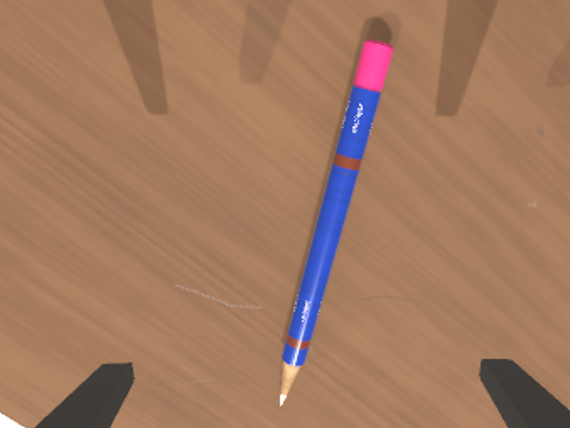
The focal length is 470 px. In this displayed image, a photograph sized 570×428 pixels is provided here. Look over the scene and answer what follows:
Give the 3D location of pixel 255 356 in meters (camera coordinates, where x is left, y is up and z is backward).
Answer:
(0.012, -0.060, -0.196)

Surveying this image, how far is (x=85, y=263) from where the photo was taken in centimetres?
18.9

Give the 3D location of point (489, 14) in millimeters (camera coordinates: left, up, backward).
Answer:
(-66, 63, -155)

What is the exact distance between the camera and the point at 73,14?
6.43 inches

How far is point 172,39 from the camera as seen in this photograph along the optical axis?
16.4 centimetres

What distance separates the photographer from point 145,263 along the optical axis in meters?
0.19

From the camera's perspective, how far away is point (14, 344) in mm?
202

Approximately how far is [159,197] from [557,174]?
0.474 feet

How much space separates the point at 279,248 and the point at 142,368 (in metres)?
0.08

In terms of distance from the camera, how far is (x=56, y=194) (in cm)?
18.1

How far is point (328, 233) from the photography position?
6.65 inches

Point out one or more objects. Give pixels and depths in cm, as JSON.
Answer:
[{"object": "pen", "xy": [334, 204], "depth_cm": 16.6}]

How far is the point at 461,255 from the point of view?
0.18m
